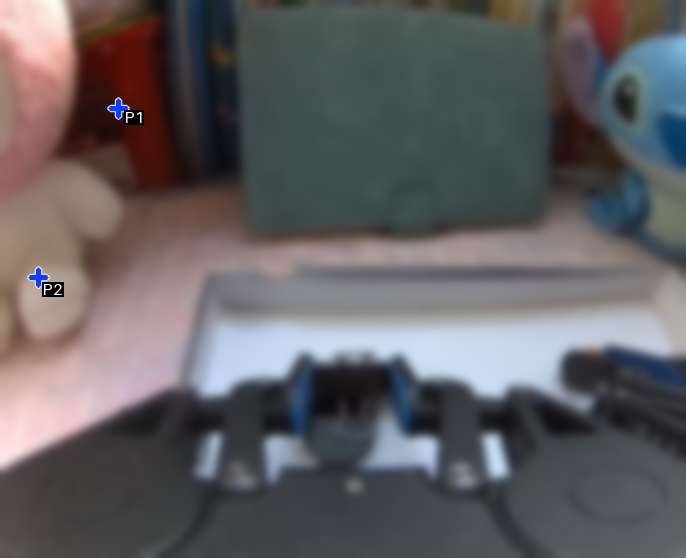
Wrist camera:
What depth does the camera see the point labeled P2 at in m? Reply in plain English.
As far as I can tell, the point labeled P2 is 0.167 meters from the camera.
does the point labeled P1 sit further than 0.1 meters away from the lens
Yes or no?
Yes
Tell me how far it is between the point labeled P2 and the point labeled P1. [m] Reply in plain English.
The vector from the point labeled P2 to the point labeled P1 has a length of 0.134 meters.
